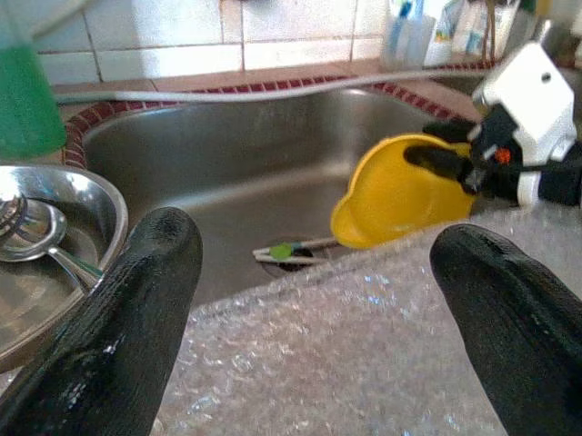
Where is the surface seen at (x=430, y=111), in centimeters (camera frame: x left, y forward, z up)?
(-17.4, 47.4, 13.5)

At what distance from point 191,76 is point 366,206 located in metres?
0.326

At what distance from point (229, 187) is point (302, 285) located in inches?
14.54

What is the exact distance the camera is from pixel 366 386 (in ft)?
0.476

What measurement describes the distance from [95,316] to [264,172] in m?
0.496

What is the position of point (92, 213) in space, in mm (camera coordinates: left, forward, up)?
(126, 226, 1)

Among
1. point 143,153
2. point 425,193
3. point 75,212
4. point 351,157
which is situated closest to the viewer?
point 75,212

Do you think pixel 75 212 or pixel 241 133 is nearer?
pixel 75 212

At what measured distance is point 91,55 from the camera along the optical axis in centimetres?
44.5

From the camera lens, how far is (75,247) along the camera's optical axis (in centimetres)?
21.4

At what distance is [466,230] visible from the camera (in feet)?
0.315

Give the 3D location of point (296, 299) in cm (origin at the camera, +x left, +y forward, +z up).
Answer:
(0.0, 17.6, -4.0)

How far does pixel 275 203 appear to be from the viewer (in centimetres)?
54.2

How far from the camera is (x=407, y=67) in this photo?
555 mm

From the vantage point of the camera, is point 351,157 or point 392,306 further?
point 351,157

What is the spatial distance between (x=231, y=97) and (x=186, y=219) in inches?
15.60

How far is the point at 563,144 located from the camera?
24.3cm

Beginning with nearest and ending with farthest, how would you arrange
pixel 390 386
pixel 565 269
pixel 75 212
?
pixel 390 386 → pixel 565 269 → pixel 75 212

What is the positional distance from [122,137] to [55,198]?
0.647 feet

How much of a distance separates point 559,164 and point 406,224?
0.425 feet

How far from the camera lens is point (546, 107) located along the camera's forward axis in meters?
0.236

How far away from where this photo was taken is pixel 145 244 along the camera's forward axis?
0.275 ft

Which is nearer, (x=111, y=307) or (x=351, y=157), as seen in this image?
(x=111, y=307)
